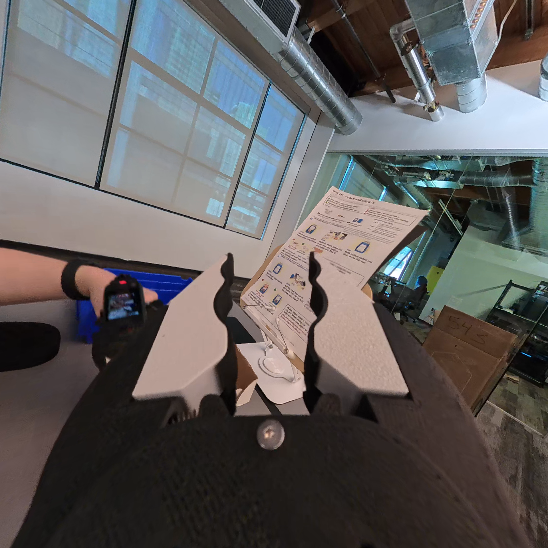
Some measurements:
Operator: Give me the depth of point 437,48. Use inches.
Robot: 69.0 in.
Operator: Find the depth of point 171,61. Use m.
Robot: 2.417 m.
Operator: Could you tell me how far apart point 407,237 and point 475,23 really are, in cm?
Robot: 220.4 cm.
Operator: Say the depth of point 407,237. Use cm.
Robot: 50.3 cm.
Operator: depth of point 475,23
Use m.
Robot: 1.555 m.
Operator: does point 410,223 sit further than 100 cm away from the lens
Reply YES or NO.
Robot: NO.
